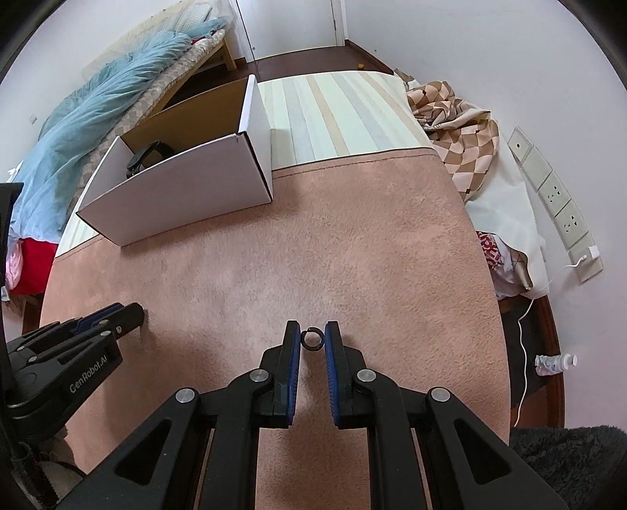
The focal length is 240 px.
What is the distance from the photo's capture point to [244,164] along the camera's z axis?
14.9 cm

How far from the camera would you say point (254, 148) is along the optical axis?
14.3cm

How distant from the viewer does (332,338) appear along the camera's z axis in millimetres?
102

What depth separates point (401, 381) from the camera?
0.12 metres

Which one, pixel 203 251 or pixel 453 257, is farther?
pixel 203 251

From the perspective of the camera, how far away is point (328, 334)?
0.356 feet

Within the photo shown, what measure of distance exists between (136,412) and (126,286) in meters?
0.12

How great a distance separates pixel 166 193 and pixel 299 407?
17.5 cm

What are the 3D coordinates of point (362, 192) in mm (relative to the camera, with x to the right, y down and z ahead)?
(40, -59, 182)

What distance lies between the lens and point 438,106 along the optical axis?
1.677 ft

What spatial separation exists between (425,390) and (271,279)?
0.400 ft

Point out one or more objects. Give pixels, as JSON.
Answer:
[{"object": "split ring", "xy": [312, 339]}]

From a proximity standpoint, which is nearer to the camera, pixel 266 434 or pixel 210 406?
pixel 210 406

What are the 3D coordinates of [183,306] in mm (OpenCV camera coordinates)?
(-95, 30, 161)

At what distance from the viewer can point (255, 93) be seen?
16.8 cm

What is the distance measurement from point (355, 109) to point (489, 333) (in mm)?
264

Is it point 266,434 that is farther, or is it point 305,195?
point 305,195

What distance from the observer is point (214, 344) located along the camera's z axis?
146 mm
